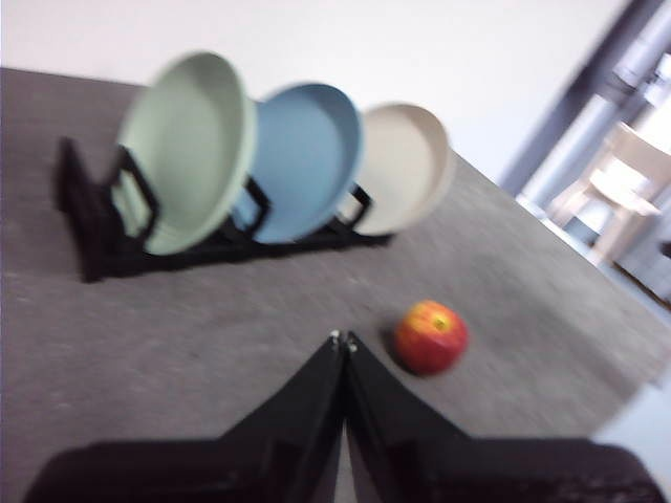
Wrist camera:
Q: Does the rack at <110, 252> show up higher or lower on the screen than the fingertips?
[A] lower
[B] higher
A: [B] higher
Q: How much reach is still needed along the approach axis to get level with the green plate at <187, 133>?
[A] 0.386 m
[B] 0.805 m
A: [A] 0.386 m
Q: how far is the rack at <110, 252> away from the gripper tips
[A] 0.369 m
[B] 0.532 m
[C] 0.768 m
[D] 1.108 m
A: [A] 0.369 m
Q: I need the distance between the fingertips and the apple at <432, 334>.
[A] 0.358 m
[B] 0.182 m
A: [A] 0.358 m
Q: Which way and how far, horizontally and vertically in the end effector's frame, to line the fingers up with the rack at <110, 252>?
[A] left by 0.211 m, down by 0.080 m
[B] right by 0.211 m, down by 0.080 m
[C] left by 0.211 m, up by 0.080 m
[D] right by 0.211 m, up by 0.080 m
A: [A] left by 0.211 m, down by 0.080 m
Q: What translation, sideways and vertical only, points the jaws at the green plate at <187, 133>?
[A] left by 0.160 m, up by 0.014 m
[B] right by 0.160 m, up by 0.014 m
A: [A] left by 0.160 m, up by 0.014 m
